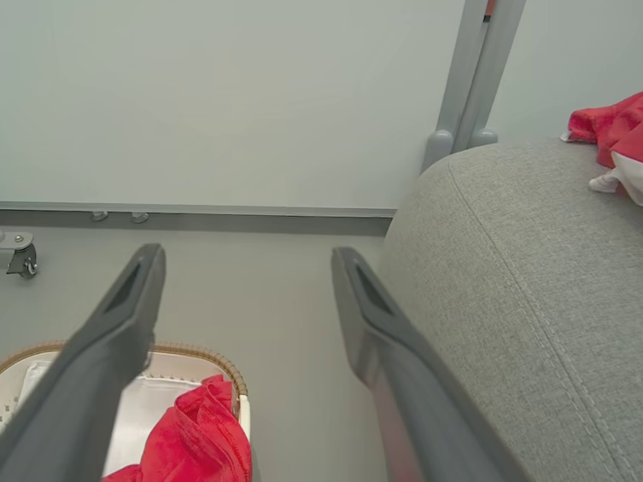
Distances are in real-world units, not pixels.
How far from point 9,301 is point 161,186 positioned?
1.176 ft

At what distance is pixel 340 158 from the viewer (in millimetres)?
764

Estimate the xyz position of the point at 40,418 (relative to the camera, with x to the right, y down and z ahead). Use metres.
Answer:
(-0.042, 0.027, 0.055)

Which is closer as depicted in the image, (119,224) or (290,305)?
(290,305)

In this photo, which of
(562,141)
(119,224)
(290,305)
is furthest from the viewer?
(119,224)

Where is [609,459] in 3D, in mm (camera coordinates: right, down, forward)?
(136, 105, 220)

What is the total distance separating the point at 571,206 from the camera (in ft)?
1.17

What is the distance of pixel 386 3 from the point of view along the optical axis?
0.63 meters

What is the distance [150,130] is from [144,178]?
10.1 centimetres

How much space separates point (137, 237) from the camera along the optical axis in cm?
84.6

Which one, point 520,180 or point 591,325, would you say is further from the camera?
point 520,180

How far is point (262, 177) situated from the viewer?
775 millimetres

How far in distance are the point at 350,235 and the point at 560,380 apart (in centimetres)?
64.6

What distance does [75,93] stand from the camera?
66.0 centimetres

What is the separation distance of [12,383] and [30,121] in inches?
19.88

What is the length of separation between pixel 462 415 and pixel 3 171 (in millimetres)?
948

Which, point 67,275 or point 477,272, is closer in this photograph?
point 477,272

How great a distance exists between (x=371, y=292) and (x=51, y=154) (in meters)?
0.83

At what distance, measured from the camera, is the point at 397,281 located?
459 millimetres

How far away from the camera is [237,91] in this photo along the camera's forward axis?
2.239 ft

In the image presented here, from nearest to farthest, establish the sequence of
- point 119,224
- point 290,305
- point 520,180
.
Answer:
point 520,180, point 290,305, point 119,224

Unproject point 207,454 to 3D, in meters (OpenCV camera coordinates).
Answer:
(-0.101, 0.193, 0.357)

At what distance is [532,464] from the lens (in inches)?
9.67
